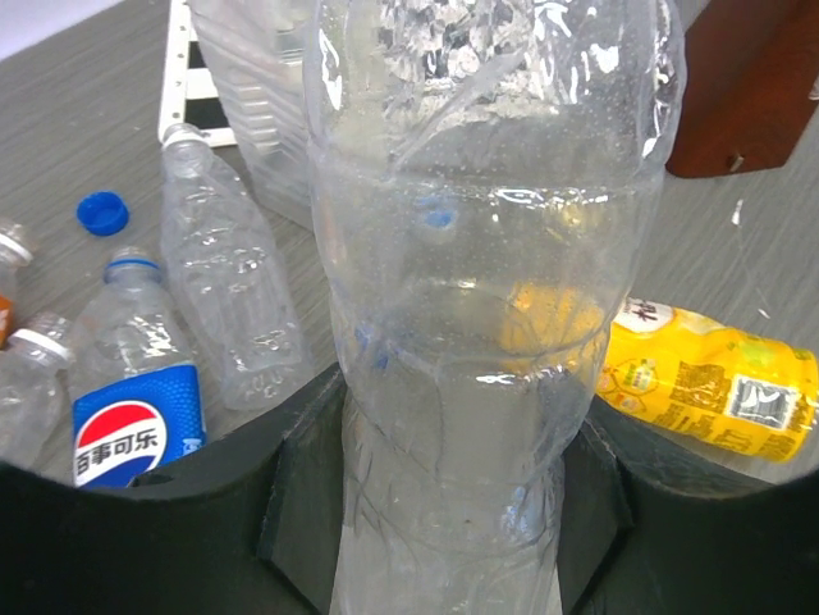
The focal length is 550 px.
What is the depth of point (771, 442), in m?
0.292
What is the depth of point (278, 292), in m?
0.324
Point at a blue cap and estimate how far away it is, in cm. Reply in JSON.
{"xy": [103, 210], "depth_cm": 38.8}
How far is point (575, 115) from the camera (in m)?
0.072
